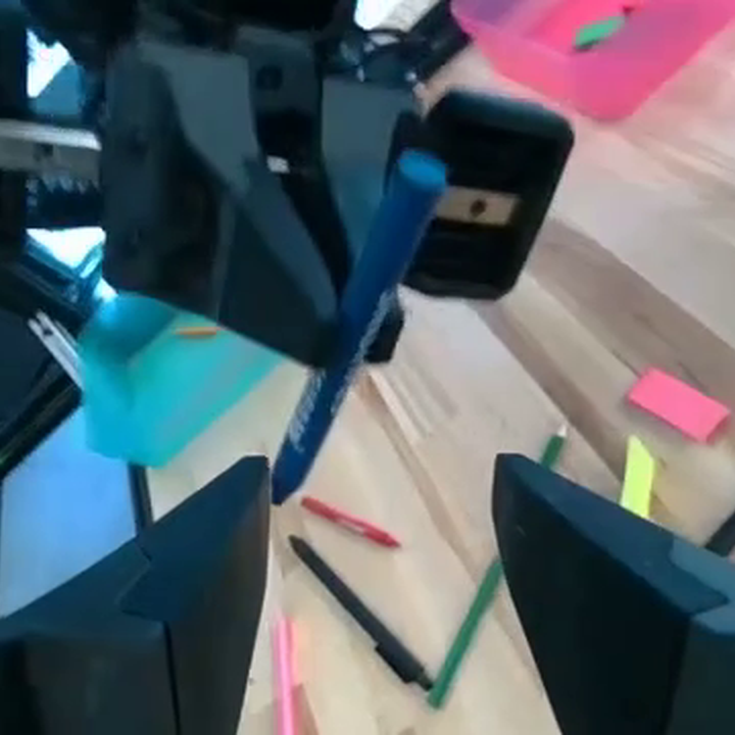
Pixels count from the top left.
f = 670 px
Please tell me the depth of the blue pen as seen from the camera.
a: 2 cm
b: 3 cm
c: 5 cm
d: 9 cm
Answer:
d: 9 cm
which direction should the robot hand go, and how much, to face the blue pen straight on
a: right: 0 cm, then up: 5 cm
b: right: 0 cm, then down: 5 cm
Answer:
a: right: 0 cm, then up: 5 cm
